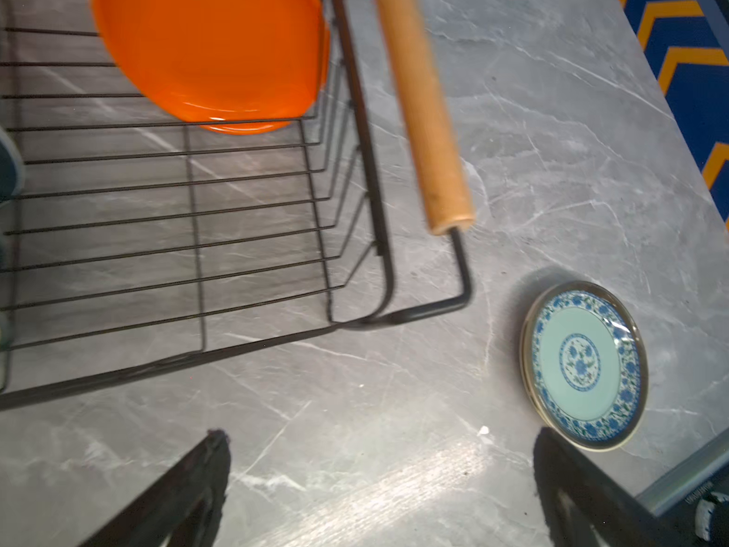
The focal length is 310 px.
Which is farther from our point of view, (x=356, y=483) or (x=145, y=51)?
(x=356, y=483)

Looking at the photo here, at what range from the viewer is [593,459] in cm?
31.6

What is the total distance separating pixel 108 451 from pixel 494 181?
423mm

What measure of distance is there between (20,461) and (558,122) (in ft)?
1.99

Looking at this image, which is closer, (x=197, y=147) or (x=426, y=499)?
(x=426, y=499)

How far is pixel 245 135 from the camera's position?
0.31 metres

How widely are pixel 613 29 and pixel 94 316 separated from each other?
73.7 centimetres

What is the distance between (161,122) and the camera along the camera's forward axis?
29.6cm

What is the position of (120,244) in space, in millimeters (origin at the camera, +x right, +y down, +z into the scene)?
(-202, -23, 273)

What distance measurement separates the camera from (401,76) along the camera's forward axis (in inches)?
4.92

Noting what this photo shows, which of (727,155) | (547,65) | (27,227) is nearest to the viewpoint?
(27,227)

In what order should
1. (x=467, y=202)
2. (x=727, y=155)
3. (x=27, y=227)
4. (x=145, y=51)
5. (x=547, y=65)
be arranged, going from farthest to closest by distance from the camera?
1. (x=727, y=155)
2. (x=547, y=65)
3. (x=27, y=227)
4. (x=145, y=51)
5. (x=467, y=202)

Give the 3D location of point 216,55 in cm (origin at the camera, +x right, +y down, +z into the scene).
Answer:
(-11.2, -15.5, 24.3)

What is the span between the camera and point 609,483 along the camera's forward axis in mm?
68

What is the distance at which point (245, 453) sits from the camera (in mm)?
261

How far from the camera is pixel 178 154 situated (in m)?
0.29

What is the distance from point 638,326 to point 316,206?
40.0 cm

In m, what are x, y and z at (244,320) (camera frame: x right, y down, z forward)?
(-0.103, 0.038, 0.279)

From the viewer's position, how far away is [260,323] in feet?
0.92

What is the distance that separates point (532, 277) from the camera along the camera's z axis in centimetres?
34.4

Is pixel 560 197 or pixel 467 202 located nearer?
pixel 467 202

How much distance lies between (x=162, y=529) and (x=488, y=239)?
0.34 m

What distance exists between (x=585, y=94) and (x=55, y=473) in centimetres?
66.7
